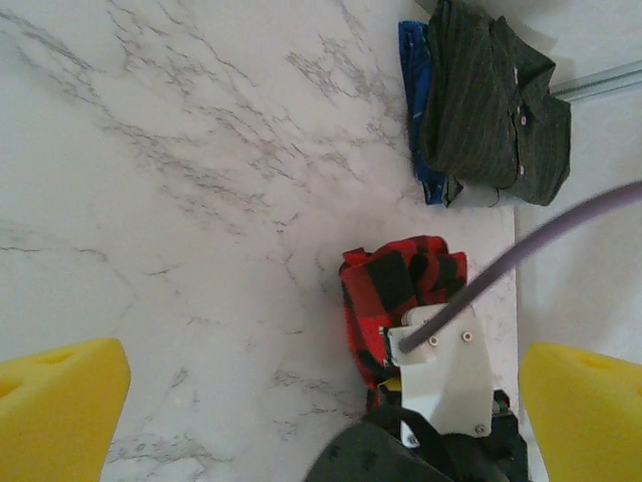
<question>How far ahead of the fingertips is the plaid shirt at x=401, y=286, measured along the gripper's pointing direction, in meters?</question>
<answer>Close to 0.162 meters.</answer>
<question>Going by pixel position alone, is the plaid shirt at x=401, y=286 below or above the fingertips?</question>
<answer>In the image, the plaid shirt at x=401, y=286 is above the fingertips.</answer>
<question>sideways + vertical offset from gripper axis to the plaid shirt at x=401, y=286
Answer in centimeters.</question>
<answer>The gripper should go 5.5 centimeters to the right and 9.6 centimeters down.</answer>
